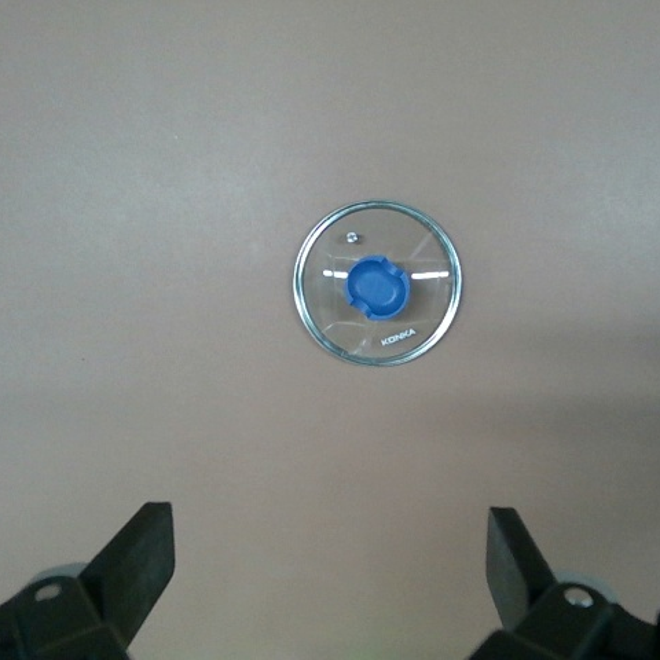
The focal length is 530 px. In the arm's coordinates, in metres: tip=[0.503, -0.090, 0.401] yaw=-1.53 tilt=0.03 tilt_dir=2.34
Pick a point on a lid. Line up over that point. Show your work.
Lid: at (377, 275)
Going straight down, the gripper lands at: (363, 353)
Gap right in the image ~ 0.016 m
Gap up in the image ~ 0.081 m
Image right, in the arm's axes = (cos(yaw), sin(yaw)) = (cos(-1.53), sin(-1.53)) = (0.041, -0.999)
Image up, in the arm's axes = (-sin(yaw), cos(yaw)) = (0.999, 0.041)
Move = gap right * image right + gap up * image up = 0.016 * (0.041, -0.999) + 0.081 * (0.999, 0.041) = (0.082, -0.013) m
Goal = tip + move = (0.503, -0.090) + (0.082, -0.013) = (0.585, -0.103) m
Length of the move = sqrt(0.082**2 + (-0.013)**2) = 0.083 m
Already lined up (within 0.02 m)? 0.083 >= 0.02, so no
